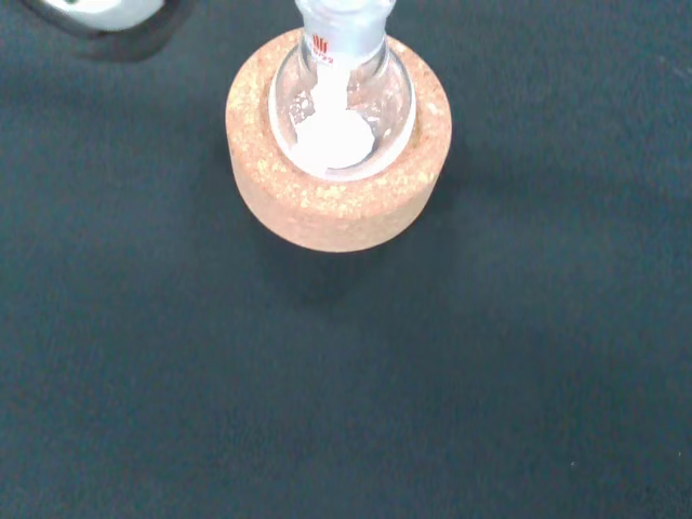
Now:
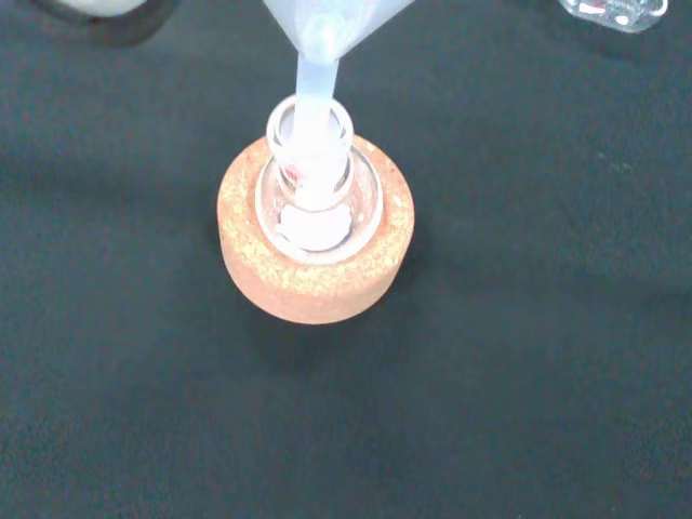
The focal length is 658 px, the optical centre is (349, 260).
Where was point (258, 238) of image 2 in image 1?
[273, 152]
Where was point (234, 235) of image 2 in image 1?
[245, 148]
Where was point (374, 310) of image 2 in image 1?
[405, 236]
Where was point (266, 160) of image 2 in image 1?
[280, 62]
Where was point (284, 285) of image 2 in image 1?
[304, 205]
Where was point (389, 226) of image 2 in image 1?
[423, 137]
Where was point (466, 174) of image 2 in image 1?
[508, 82]
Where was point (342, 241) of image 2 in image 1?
[368, 157]
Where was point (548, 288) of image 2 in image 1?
[603, 209]
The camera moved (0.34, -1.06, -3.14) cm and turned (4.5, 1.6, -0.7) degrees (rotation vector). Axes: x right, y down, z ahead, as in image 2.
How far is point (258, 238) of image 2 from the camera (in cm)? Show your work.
Same point in image 1: (273, 152)
Lens distortion: small
Without the rotation = (273, 152) rotated by (-4.5, -1.6, 0.7) degrees = (256, 203)
Parallax in y = 203 - 238 = -35 px
Pixels from centre = 203 - 260 = -57 px
Depth = (focal length * move down - pixels from centre * move ahead) / parallax = (658 * (-1.06) - (-57) * (-3.14)) / (-35) = (-697.48 - 178.98) / (-35) = -876.46 / (-35) = 25.0 cm
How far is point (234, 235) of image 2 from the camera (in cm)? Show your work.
Same point in image 1: (245, 148)
Lens distortion: small
Without the rotation = (245, 148) rotated by (-4.5, -1.6, 0.7) degrees = (228, 199)
Parallax in y = 199 - 235 = -36 px
Pixels from centre = 199 - 260 = -61 px
Depth = (focal length * move down - pixels from centre * move ahead) / parallax = (658 * (-1.06) - (-61) * (-3.14)) / (-36) = (-697.48 - 191.54) / (-36) = -889.02 / (-36) = 24.7 cm
